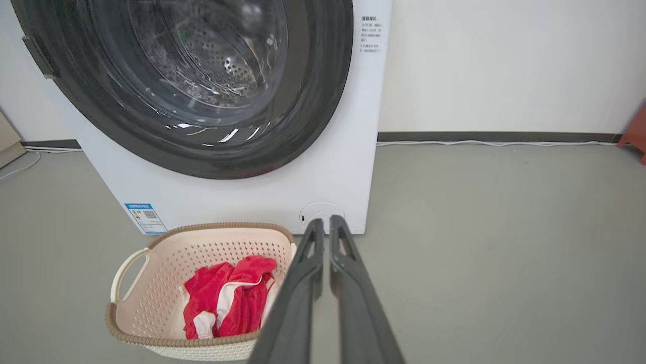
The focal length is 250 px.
Which one is less deep in the scene, point 259,36 or point 351,183? Point 259,36
Which one is less deep in the scene, point 509,86 or point 459,18? Point 459,18
Which one is less deep in the scene, point 227,280 or point 377,179? Point 227,280
Depth to point 567,124, please. 89.9 centimetres
So how far is point 509,86 from point 259,36? 85.4 centimetres
Point 351,183 and point 227,280: distance? 31.4 centimetres
Point 377,179 to point 459,18, how far? 52.6 centimetres
